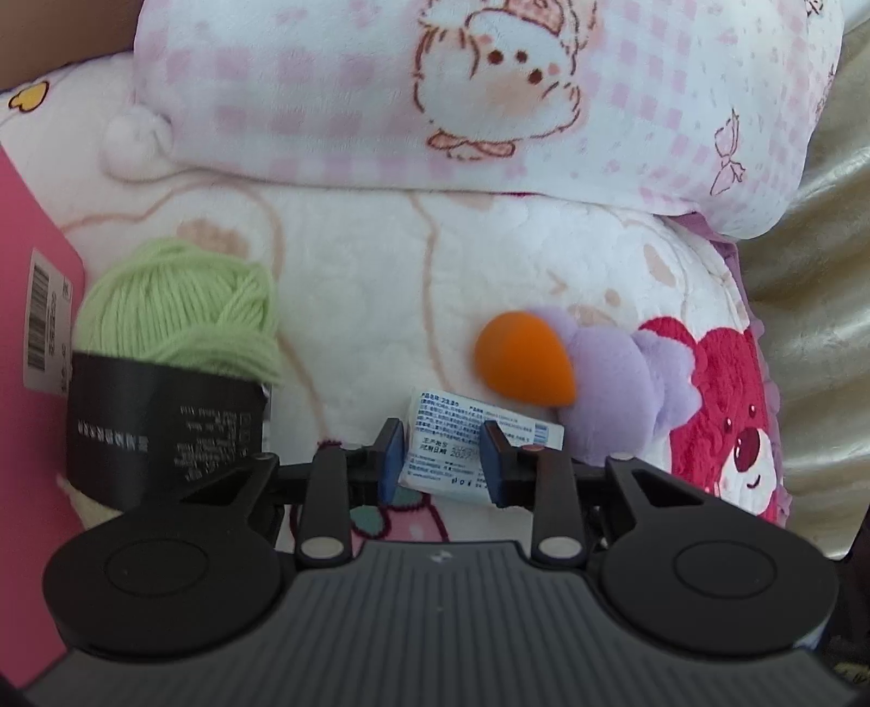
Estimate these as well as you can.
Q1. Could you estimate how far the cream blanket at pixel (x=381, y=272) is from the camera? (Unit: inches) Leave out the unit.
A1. 7.4

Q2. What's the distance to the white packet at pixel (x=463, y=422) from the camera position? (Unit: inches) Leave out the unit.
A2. 5.8

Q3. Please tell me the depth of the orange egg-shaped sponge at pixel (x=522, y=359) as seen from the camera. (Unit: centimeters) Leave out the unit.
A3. 17.4

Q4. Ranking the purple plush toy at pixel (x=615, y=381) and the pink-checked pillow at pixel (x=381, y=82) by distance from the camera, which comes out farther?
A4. purple plush toy

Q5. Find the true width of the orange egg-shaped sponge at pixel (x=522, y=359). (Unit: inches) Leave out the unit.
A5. 1.7

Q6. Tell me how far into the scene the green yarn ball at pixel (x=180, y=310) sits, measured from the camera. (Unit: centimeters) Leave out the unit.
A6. 9.5

